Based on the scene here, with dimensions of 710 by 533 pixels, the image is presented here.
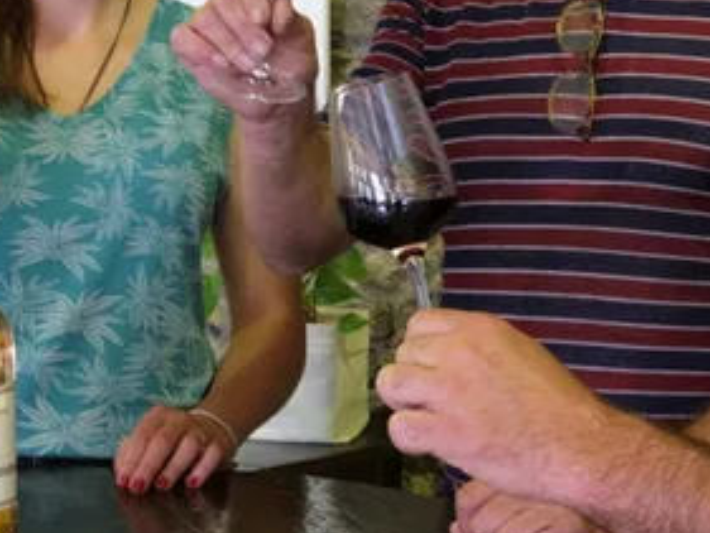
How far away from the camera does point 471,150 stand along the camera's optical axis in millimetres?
2295

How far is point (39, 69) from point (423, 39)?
484 mm

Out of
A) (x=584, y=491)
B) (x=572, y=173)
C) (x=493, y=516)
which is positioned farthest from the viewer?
(x=572, y=173)

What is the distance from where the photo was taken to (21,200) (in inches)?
90.5

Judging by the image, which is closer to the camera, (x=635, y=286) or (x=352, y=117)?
(x=352, y=117)

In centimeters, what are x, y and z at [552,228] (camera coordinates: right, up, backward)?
(23, 4, -221)

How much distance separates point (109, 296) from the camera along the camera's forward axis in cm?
232

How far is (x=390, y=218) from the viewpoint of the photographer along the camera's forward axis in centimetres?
160

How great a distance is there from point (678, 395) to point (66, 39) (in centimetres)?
90

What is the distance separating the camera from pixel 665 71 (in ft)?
7.12

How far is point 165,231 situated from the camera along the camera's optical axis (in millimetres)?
2330

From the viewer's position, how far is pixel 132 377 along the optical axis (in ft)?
7.64

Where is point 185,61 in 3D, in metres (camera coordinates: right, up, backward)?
(-0.17, 0.21, -1.94)

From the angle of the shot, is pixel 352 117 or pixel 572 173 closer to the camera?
pixel 352 117

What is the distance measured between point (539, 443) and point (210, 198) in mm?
1001

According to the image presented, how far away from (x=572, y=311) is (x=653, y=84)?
28 cm

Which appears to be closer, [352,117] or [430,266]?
[352,117]

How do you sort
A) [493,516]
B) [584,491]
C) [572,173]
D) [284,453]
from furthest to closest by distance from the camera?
[284,453] → [572,173] → [493,516] → [584,491]

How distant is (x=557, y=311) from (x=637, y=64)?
30 cm

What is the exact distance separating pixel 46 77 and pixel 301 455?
1166mm

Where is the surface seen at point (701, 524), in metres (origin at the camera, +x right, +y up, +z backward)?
(0.25, -0.19, -1.39)

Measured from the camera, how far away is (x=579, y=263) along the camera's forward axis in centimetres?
219

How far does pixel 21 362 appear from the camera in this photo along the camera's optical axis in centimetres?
232
